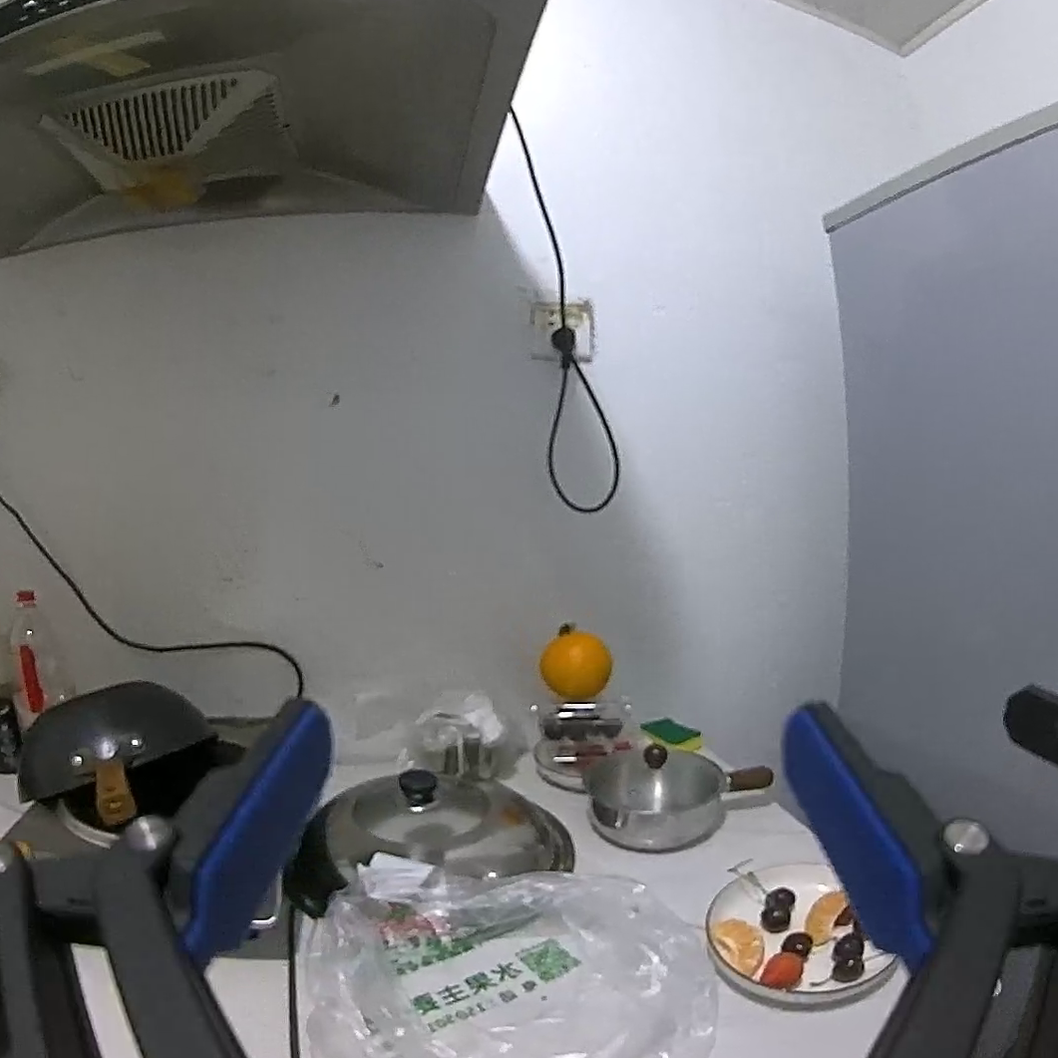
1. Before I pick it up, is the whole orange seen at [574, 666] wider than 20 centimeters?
no
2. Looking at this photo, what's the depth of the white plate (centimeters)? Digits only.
50.7
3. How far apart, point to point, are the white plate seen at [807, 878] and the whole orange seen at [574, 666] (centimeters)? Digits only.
38.6
